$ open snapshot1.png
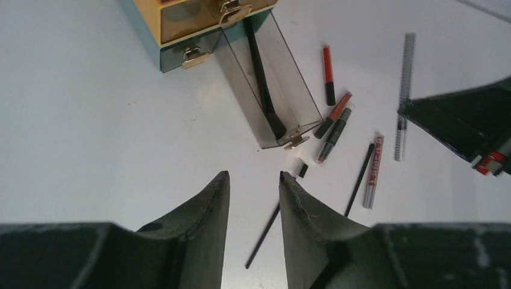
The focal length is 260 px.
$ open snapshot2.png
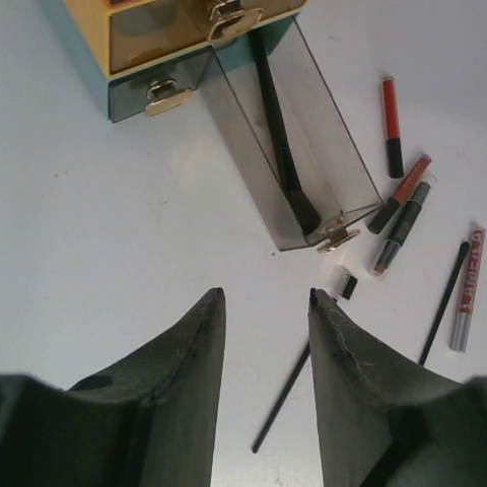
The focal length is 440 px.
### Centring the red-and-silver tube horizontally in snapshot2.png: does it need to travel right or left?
Left.

